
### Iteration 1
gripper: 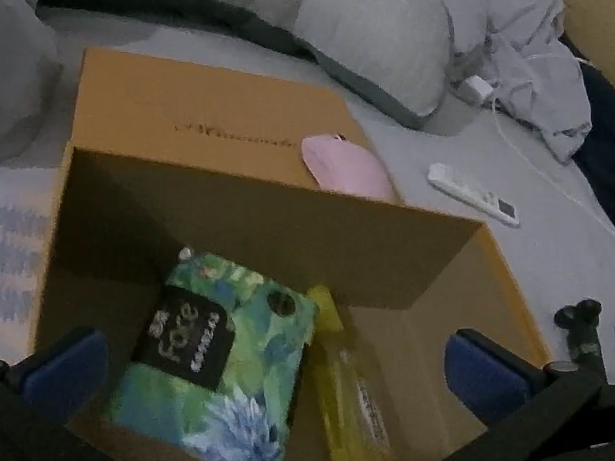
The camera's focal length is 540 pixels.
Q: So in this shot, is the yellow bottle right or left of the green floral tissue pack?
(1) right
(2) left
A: 1
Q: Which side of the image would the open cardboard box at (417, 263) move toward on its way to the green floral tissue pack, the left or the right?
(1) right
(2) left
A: 2
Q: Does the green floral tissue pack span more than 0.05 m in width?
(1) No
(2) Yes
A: 2

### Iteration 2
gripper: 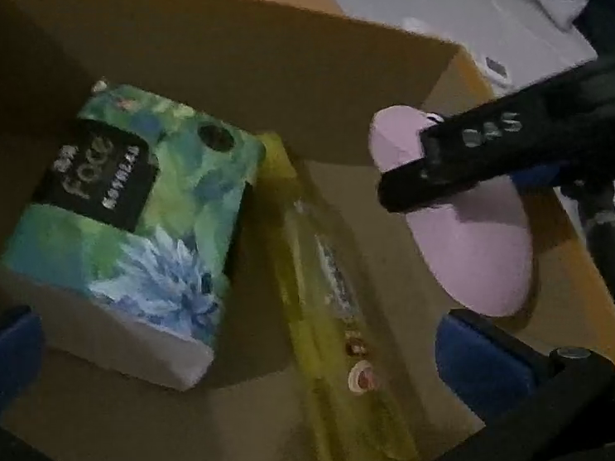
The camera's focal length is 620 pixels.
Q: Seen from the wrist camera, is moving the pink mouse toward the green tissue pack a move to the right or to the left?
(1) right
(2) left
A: 2
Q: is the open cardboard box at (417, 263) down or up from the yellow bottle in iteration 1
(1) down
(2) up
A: 2
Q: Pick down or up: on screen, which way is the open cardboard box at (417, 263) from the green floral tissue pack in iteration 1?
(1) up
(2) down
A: 1
